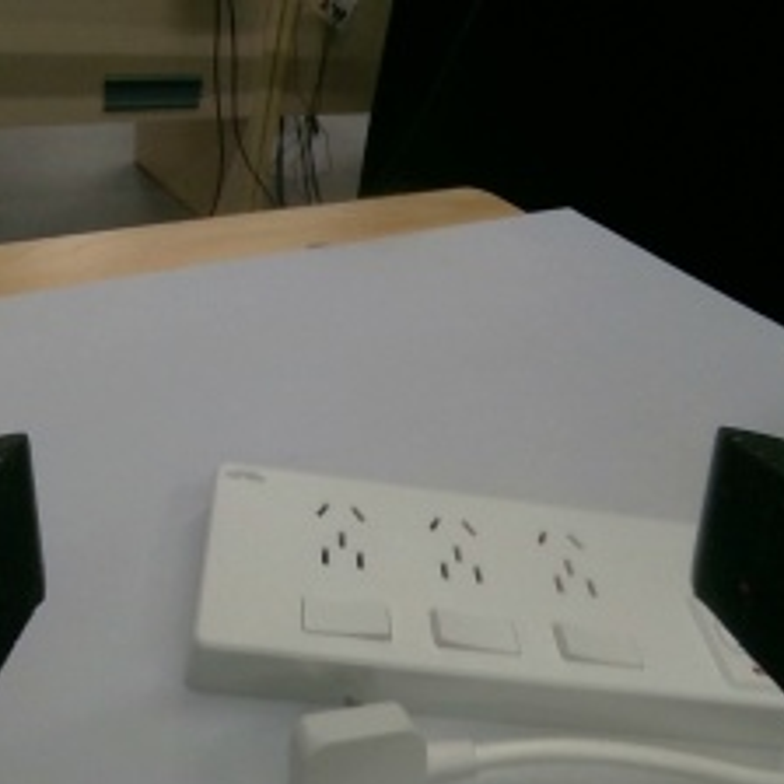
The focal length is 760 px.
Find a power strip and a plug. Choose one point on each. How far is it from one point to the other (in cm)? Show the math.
Power strip: pixel (442, 603), depth ≈ 26.3 cm
Plug: pixel (355, 743), depth ≈ 20.5 cm
Difference in the image plane ≈ 4.3 cm
Depth difference = 26.3 - 20.5 = 5.8 cm
Straight-line distance = sqrt(difference in the image plane^2 + depth difference^2) = sqrt(4.3^2 + 5.8^2) = 7.2 cm
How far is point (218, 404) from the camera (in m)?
0.370
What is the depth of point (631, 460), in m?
0.391
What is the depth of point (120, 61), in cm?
141.8
